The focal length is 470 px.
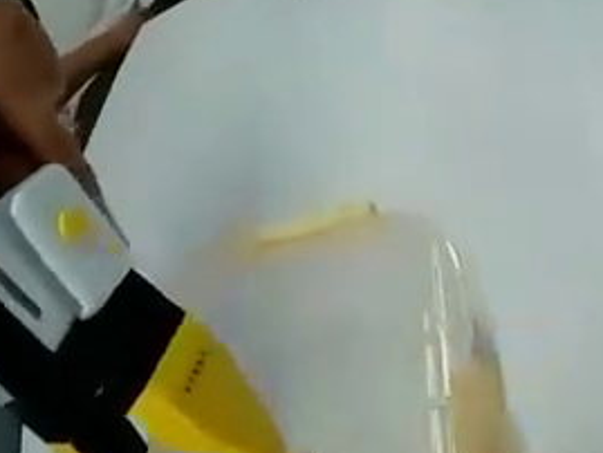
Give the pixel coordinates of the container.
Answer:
[344,402]

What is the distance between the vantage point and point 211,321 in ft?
0.870

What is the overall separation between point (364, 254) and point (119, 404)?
15.8 cm

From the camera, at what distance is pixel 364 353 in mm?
203

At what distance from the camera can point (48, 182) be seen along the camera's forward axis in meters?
0.092

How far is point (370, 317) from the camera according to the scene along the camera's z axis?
215mm

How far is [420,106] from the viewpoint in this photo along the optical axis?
273 mm

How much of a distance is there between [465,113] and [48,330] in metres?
0.237

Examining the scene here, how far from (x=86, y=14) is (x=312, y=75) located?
2.384 feet

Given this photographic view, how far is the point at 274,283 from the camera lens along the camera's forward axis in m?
0.257

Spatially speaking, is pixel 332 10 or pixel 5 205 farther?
pixel 332 10

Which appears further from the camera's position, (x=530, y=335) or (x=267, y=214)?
(x=267, y=214)

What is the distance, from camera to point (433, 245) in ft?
0.728

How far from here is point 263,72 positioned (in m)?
0.371

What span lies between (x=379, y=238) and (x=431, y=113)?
86 mm

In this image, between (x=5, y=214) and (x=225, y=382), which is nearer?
(x=5, y=214)

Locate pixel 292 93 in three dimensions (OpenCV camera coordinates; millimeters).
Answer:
(-9, -97, 338)

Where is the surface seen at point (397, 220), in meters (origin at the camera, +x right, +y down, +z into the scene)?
(0.049, -0.003, 0.239)
